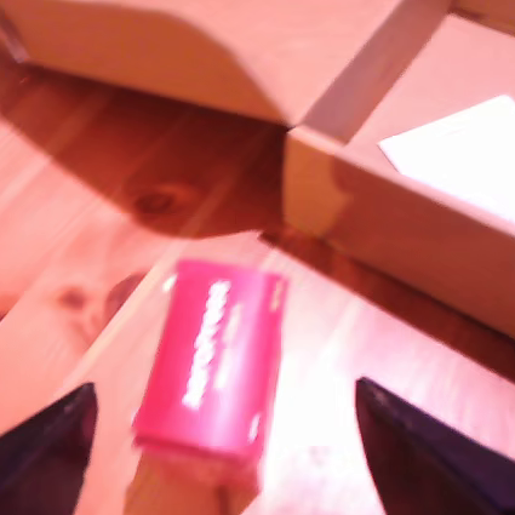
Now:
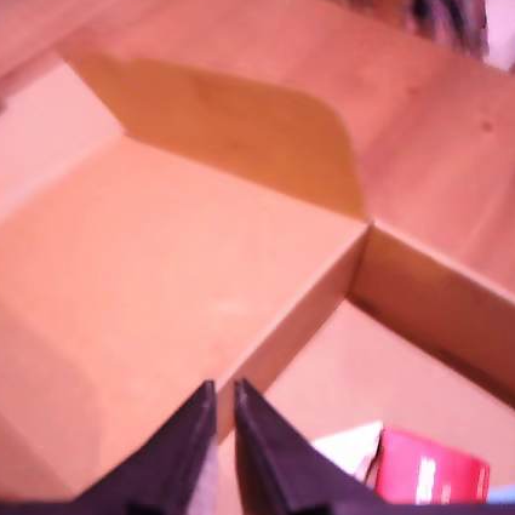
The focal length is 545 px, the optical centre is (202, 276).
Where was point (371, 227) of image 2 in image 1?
out of view
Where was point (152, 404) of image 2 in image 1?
[316, 57]
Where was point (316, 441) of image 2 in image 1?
[450, 118]
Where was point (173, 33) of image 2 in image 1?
out of view
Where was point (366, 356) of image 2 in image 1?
[481, 53]
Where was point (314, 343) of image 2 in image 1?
[430, 49]
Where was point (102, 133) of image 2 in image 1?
out of view
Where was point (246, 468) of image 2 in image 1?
on the gripper
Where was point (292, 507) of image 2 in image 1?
on the gripper
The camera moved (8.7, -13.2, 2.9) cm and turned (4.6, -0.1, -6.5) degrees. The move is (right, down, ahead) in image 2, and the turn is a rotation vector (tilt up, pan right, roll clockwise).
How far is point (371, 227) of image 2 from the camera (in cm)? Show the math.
Match in image 1: out of view, so can't triangulate
Depth ≈ 28.4 cm
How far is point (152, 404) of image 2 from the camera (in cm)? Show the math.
Match in image 1: (316, 57)
Lens distortion: small
Corrected for the turn = (316, 57) rotated by (-4.6, 0.1, 6.5) degrees = (335, 120)
Disparity in y = 120 − 404 = -284 px
Pixels from centre = 120 − 276 = -156 px
Depth = (focal length × move down − pixels from centre × move ahead) ÷ disparity = (545 × (-13.2) − (-156) × 2.9) ÷ (-284) = (-7194 − (-452.4)) ÷ (-284) = -6741.6 ÷ (-284) = 23.7 cm
